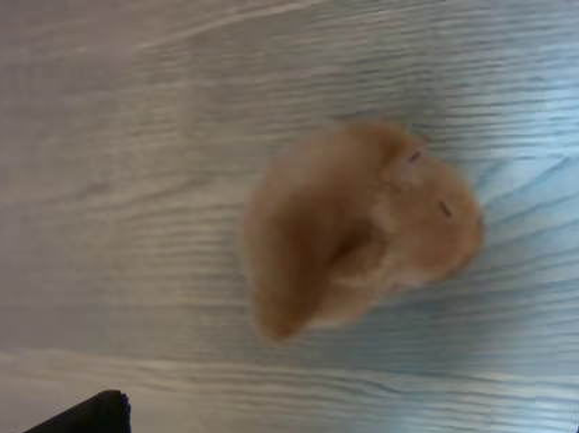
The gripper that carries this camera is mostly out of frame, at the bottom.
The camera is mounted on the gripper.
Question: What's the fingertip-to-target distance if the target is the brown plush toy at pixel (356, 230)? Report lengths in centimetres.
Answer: The brown plush toy at pixel (356, 230) is 11.2 centimetres away.

